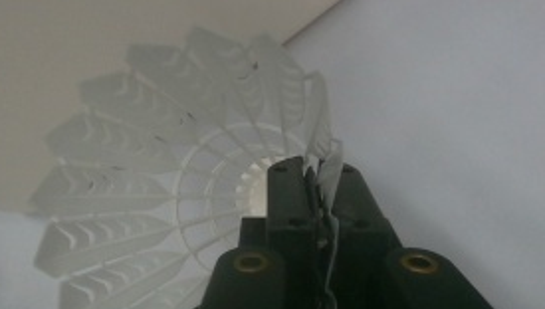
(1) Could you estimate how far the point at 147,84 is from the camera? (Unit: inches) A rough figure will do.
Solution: approximately 6 inches
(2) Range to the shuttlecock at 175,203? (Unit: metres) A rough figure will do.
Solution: approximately 0.16 metres
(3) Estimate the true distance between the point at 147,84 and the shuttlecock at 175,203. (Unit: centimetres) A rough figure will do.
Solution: approximately 4 centimetres
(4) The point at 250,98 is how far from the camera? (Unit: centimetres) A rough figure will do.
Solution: approximately 16 centimetres
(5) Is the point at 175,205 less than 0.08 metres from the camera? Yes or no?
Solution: no
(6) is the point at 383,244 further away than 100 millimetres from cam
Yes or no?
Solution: no
